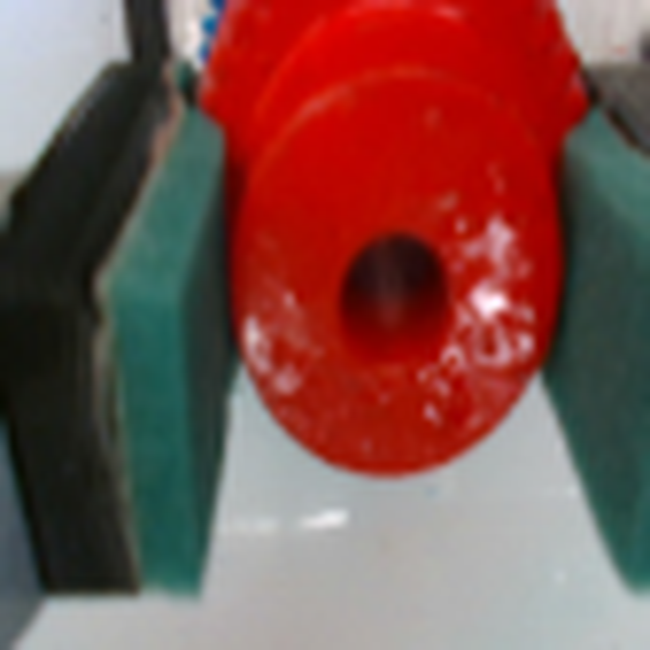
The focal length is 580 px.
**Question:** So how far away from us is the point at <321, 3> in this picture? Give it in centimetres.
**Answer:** 10.1 cm

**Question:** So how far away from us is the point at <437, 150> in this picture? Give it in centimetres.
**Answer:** 9.4 cm

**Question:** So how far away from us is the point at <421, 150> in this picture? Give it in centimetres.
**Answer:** 9.3 cm

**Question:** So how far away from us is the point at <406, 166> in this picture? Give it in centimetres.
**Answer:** 9.4 cm

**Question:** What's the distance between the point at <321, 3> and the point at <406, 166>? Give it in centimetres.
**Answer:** 3.9 cm

